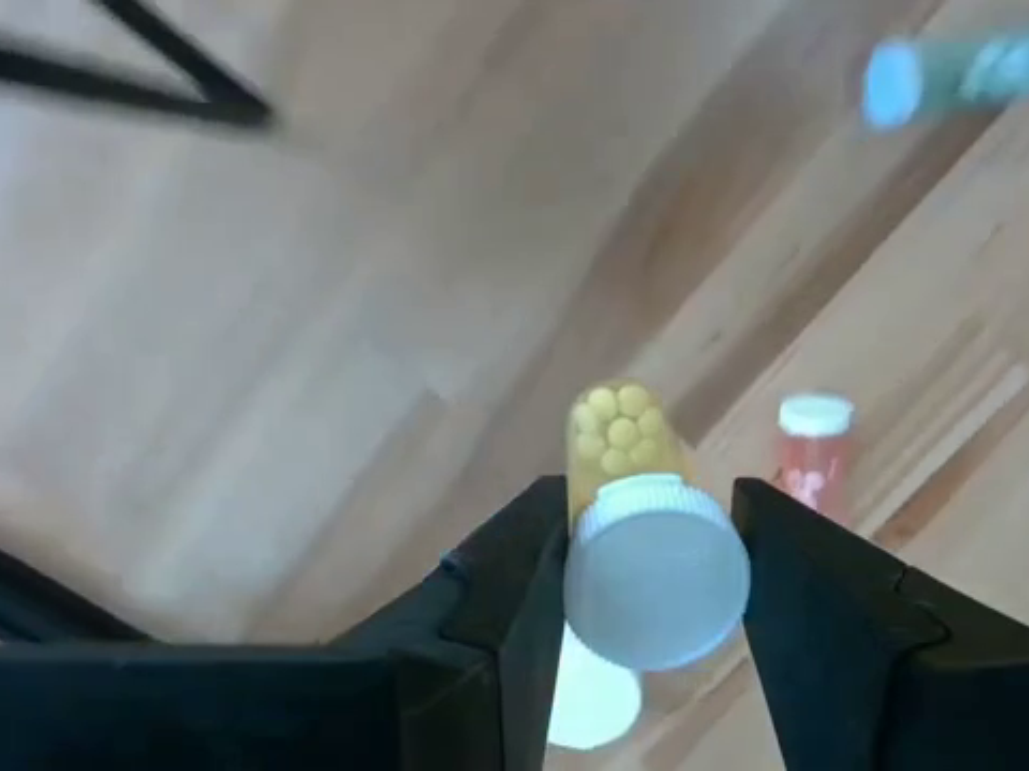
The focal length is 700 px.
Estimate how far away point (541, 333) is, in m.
0.27
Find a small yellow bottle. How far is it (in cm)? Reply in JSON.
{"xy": [659, 568], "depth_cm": 8.9}
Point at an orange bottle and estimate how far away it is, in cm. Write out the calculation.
Position in the image: (815, 414)
Endpoints: (781, 457), (848, 459)
Apparent size = sqrt((848 - 781)**2 + (459 - 457)**2) = 67 px
True size ~ 2.8 cm
Distance from the camera = focal length * true size / apparent size = 700 * 2.8 / 67 = 29.3 cm
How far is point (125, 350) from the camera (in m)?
0.27
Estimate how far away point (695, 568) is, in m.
0.09
